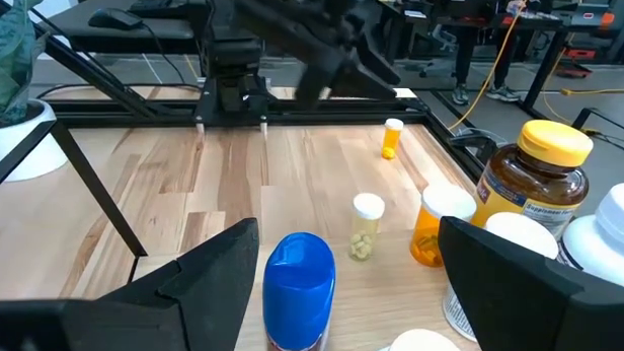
[request] Tell me the distance between the camera and pixel (x=190, y=300). Use centimetres.
[reply] 6.2 centimetres
[request] Please give distance of the amber yellow-capped bottle @ (x=535, y=183) from the blue-capped bottle @ (x=299, y=290). Use centimetres.
[reply] 19.4 centimetres
[request] What is the Euclidean distance between pixel (x=488, y=260) and pixel (x=224, y=159) in centimetres?
[reply] 46.5 centimetres
